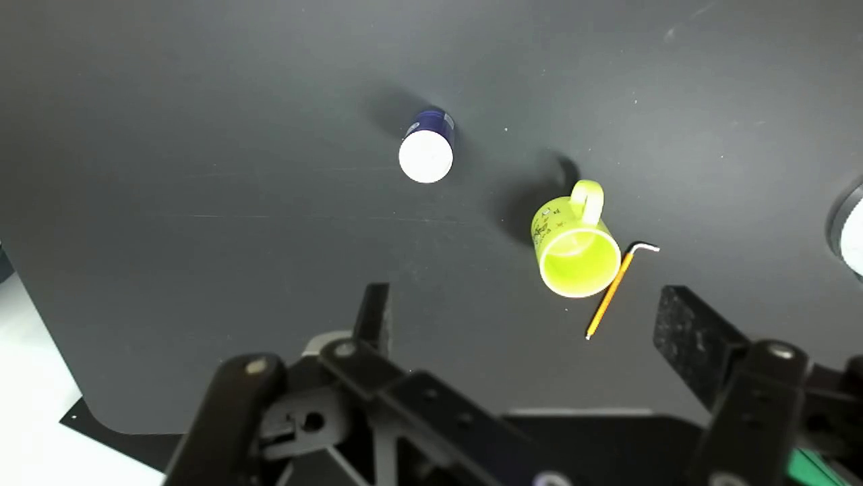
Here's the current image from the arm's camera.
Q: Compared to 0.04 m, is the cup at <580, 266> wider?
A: Yes
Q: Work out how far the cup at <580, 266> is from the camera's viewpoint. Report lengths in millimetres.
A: 589 mm
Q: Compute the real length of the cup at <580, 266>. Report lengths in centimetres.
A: 12 cm
